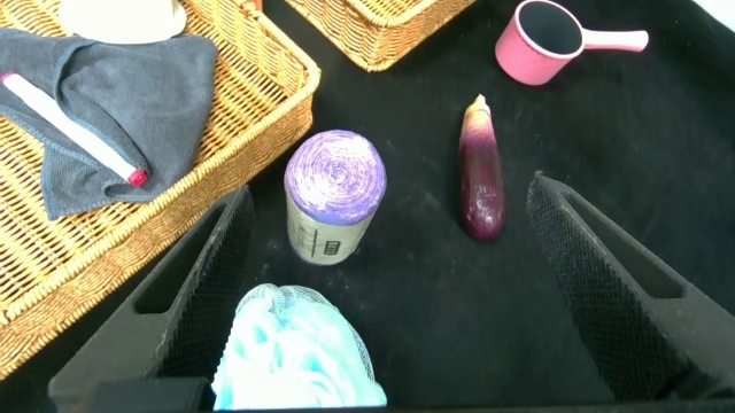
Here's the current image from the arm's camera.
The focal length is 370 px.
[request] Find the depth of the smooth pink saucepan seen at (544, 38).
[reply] 438 mm.
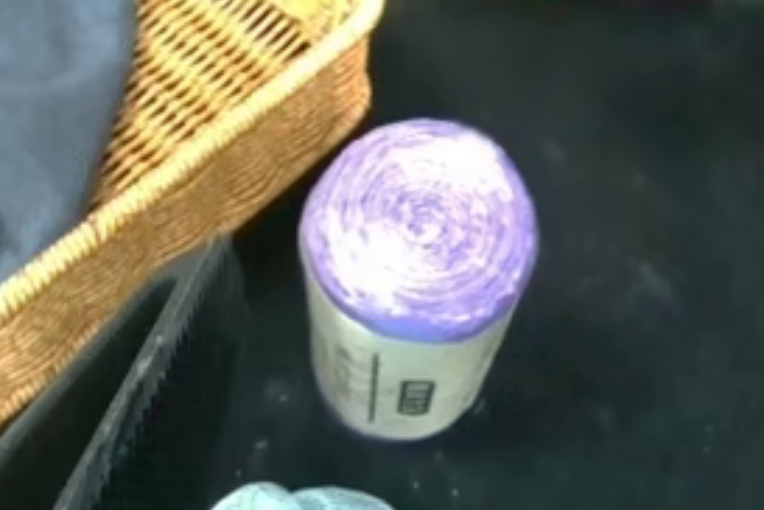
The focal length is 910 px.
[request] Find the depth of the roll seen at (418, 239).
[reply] 236 mm.
